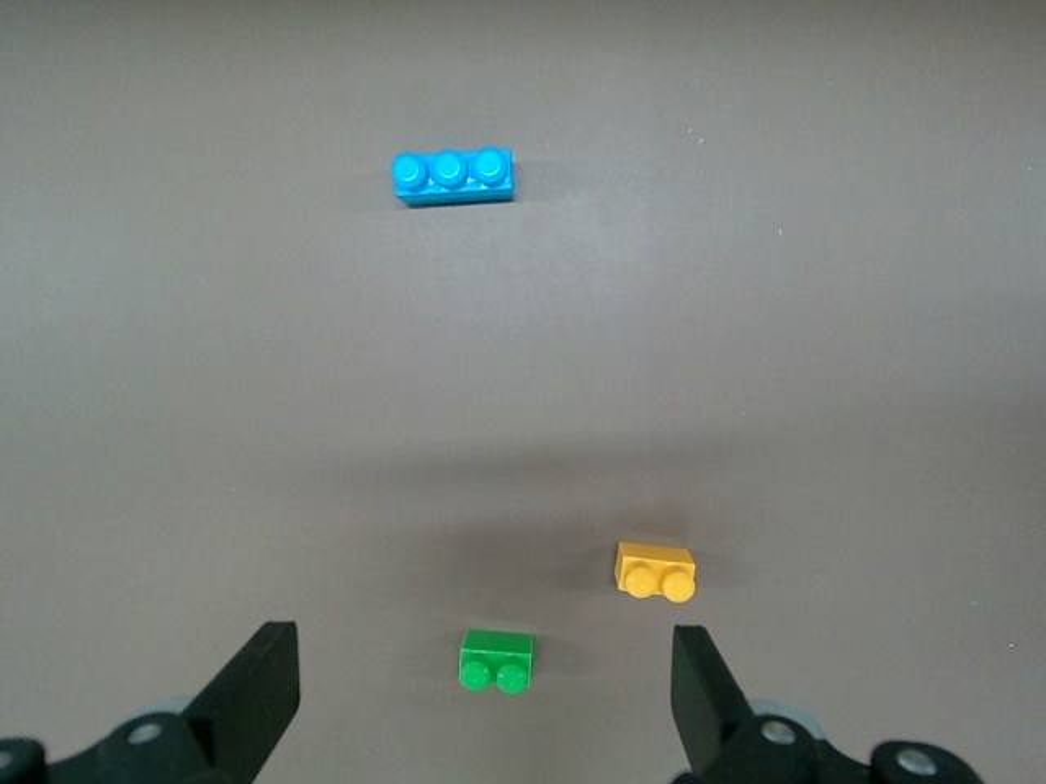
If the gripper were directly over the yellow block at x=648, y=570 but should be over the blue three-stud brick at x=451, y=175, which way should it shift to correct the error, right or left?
left
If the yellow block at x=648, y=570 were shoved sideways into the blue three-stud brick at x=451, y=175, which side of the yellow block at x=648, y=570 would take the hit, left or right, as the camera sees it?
left
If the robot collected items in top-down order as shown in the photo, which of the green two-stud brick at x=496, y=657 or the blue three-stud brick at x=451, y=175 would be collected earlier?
the blue three-stud brick
